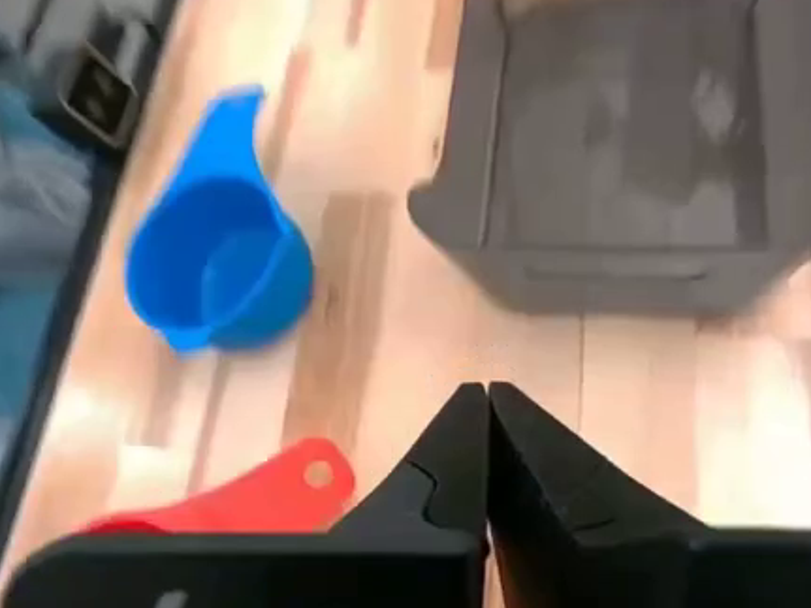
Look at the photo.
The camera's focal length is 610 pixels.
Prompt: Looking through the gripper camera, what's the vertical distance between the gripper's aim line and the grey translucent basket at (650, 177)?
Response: Up by 1.3 cm

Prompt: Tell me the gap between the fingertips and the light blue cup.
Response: 24.8 cm

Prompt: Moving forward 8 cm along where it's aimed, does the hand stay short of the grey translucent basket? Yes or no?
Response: Yes

